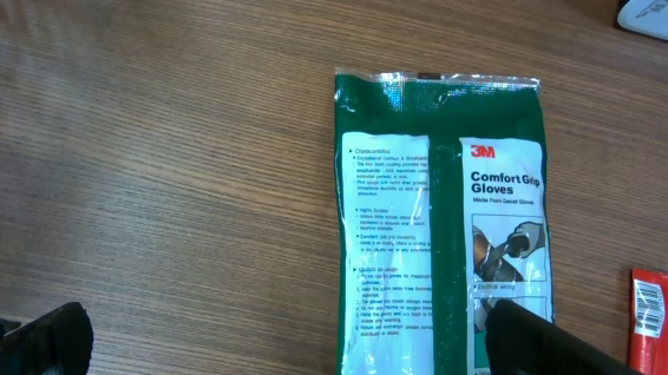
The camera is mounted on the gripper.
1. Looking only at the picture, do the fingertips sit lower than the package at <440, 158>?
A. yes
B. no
A
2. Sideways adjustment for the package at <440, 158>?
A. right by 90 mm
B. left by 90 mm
A
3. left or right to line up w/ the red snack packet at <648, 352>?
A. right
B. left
A
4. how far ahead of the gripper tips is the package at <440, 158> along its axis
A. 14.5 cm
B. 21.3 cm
A
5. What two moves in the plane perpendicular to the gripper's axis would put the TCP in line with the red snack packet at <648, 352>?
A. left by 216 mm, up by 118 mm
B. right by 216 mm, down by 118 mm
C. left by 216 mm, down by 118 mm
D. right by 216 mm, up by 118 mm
B
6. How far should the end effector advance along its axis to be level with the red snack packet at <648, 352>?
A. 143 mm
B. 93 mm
B
